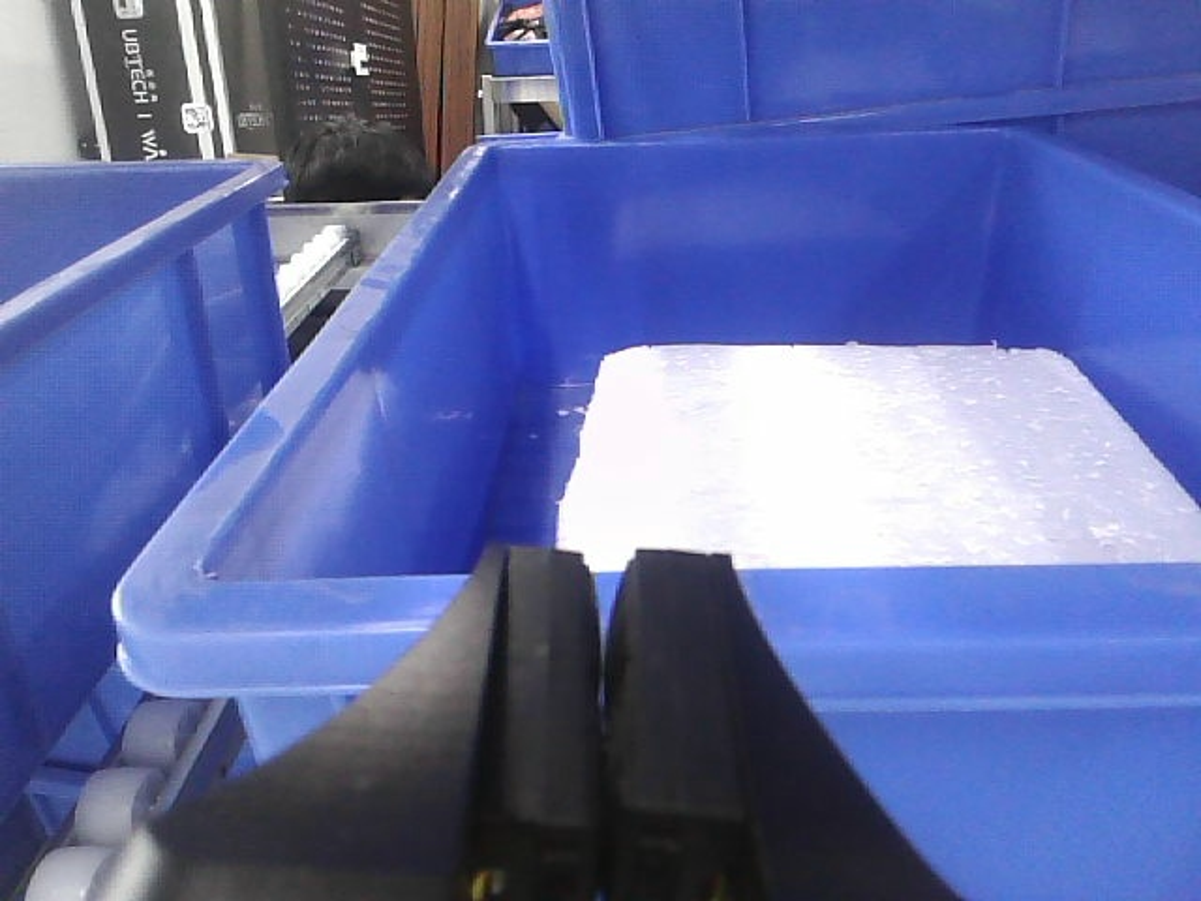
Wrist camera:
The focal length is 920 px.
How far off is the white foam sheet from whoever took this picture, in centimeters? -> 39.5 centimeters
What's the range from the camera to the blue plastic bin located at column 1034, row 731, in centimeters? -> 17.3 centimeters
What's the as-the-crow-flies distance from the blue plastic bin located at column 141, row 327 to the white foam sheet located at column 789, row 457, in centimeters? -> 30.0 centimeters
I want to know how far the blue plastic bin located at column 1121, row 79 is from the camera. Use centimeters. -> 56.4 centimeters
